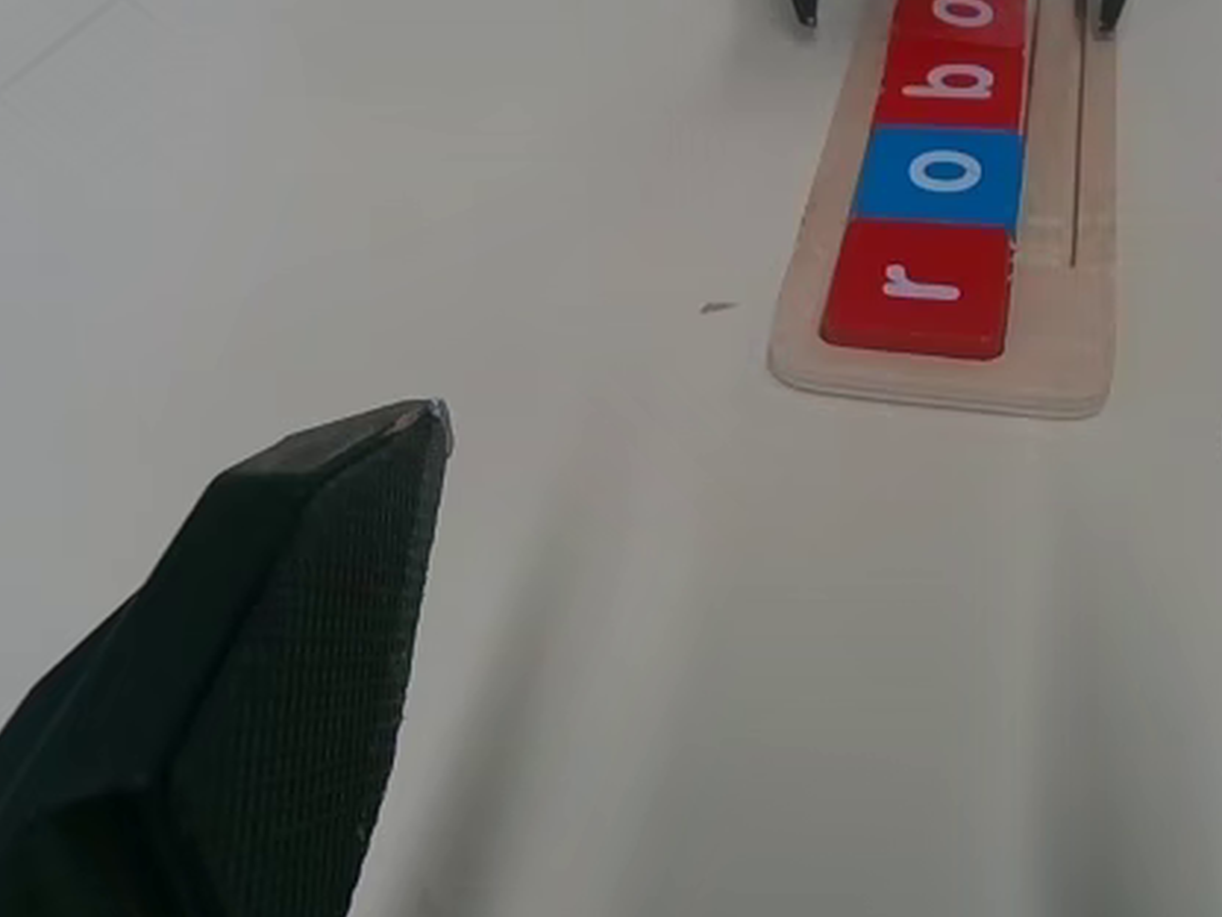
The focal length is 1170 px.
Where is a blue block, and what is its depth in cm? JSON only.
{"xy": [926, 174], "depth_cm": 27.3}
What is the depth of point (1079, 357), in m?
0.238
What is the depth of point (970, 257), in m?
0.252
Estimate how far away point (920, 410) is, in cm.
23.4
